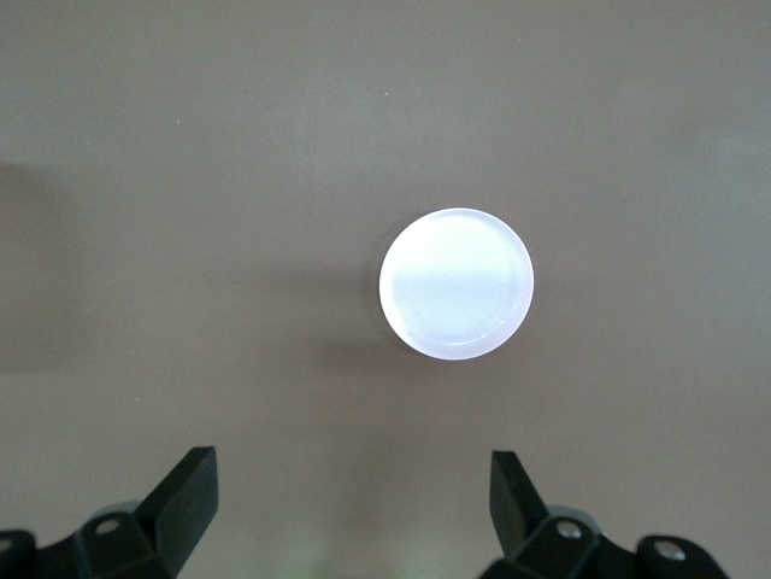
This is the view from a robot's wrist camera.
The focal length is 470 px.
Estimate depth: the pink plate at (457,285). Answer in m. 0.568 m
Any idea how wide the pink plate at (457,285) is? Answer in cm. 18.5 cm
